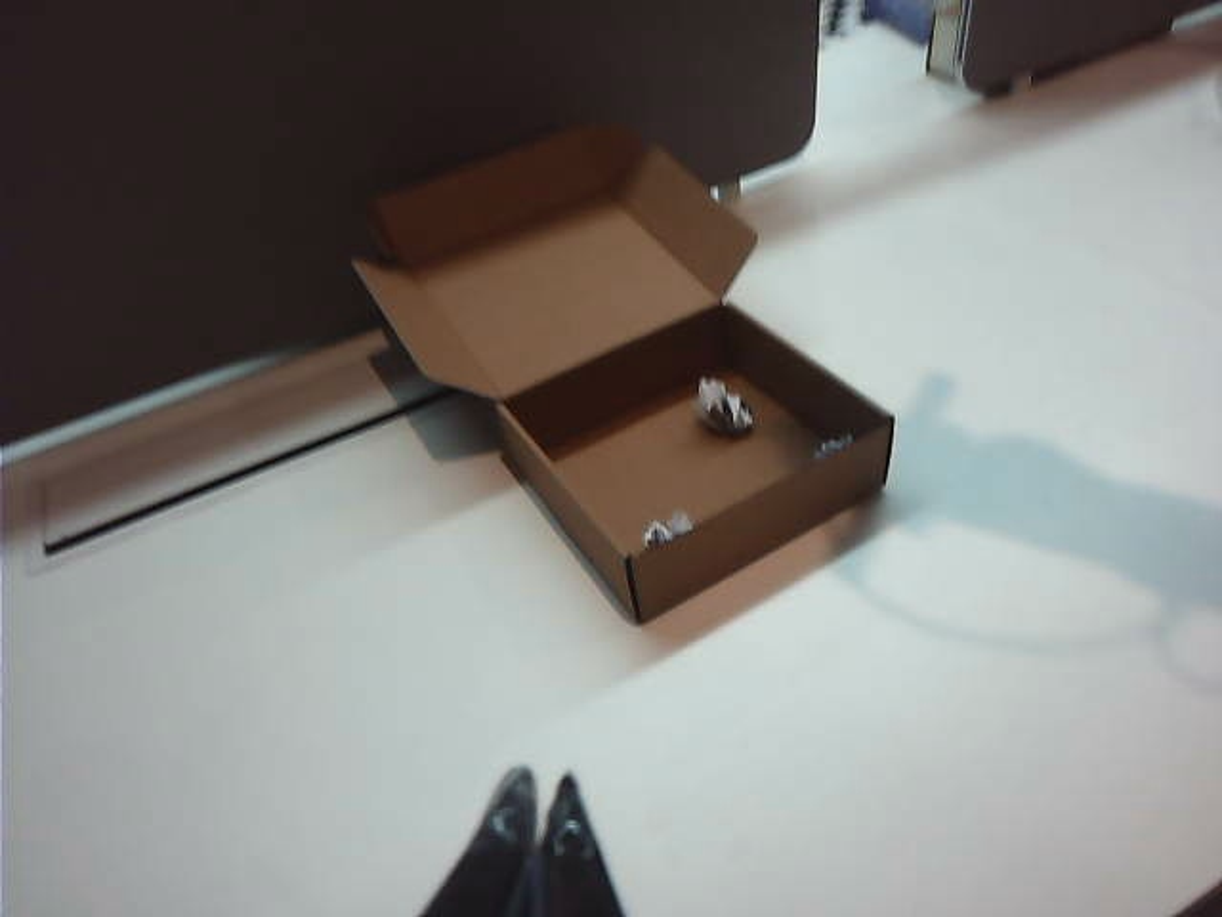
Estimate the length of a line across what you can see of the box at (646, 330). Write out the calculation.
Physical size ≈ 24.0 cm
Opposite edges: (502, 439), (748, 254)
Size in pixels = sqrt((748 - 502)^2 + (439 - 254)^2) = 308 px
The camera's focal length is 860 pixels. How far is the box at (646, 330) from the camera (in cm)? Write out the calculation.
Depth = focal length * physical size / size in pixels = 860 * 24.0 / 308 = 67.0 cm
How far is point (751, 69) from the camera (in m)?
0.834
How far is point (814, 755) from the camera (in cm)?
46.6
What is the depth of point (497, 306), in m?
0.688
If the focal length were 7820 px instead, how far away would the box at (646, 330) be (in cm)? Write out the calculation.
Depth = focal length * physical size / size in pixels = 7820 * 24.0 / 308 = 609.4 cm
